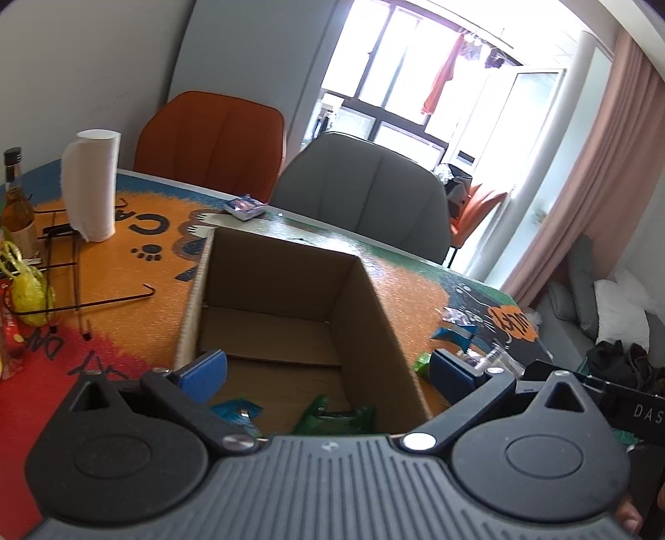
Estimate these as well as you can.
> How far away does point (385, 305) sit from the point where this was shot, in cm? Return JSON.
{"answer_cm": 45.9}
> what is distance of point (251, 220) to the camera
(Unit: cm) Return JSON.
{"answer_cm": 52.4}
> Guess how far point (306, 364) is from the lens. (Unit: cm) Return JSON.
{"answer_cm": 29.9}
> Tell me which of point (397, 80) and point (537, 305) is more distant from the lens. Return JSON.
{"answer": "point (397, 80)"}
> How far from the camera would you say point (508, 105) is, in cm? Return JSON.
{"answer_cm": 197.3}
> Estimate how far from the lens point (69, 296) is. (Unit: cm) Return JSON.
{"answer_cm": 25.0}
